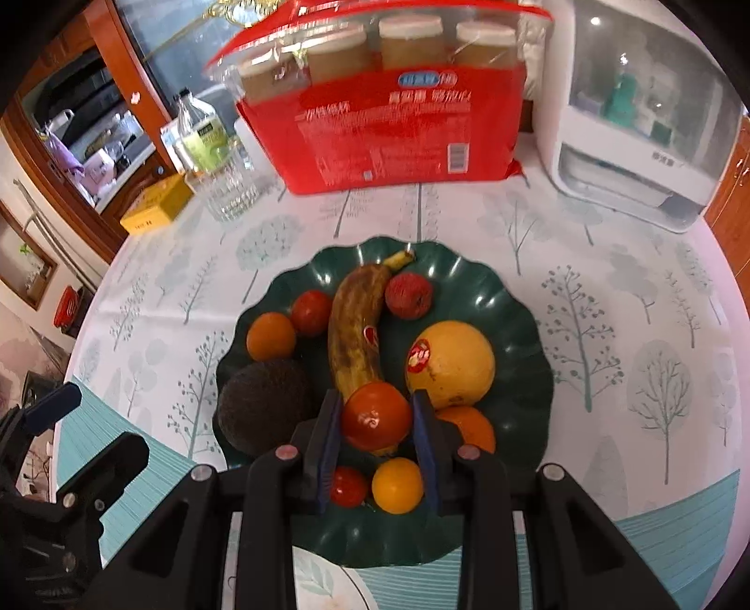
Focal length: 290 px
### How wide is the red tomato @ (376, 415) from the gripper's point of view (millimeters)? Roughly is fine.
Roughly 28 millimetres.

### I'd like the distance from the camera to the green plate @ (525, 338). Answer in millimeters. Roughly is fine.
Roughly 176 millimetres.

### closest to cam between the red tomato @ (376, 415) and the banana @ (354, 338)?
The red tomato.

